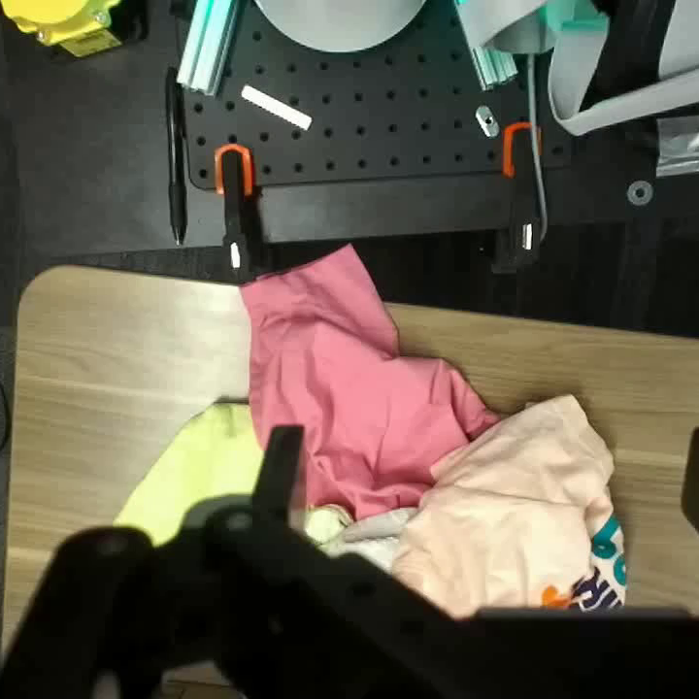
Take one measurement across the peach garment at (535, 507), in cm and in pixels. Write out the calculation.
Real size: about 17.3 cm
Edge pixels: (409, 521), (609, 499)
Apparent size = sqrt((609 - 409)^2 + (521 - 499)^2) = 201 px
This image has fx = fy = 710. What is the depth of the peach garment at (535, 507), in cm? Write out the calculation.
Distance = focal length * real size / apparent size = 710 * 17.3 / 201 = 61.1 cm
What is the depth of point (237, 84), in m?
0.56
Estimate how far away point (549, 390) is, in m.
0.64
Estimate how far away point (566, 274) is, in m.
1.31
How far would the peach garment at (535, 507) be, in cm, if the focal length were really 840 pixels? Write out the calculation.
Distance = focal length * real size / apparent size = 840 * 17.3 / 201 = 72.3 cm
